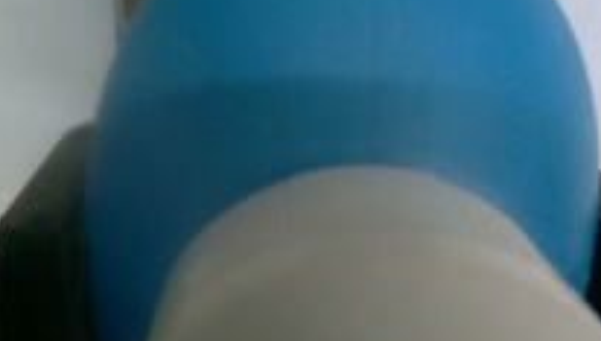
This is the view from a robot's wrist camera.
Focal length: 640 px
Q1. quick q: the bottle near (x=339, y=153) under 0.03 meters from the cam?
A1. nope

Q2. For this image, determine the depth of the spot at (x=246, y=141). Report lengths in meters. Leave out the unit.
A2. 0.071

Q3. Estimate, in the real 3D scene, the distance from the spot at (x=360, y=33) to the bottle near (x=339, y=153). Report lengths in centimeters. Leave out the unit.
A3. 1.4

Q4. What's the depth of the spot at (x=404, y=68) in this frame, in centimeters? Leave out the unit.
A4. 7.2

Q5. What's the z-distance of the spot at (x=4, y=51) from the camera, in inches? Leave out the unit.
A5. 12.4

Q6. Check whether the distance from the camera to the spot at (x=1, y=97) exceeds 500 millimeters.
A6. nope

